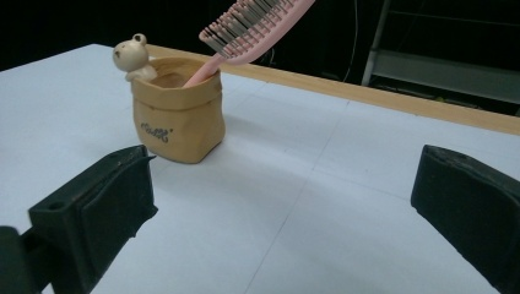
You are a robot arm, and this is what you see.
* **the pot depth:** 9 in.
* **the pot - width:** 3 in.
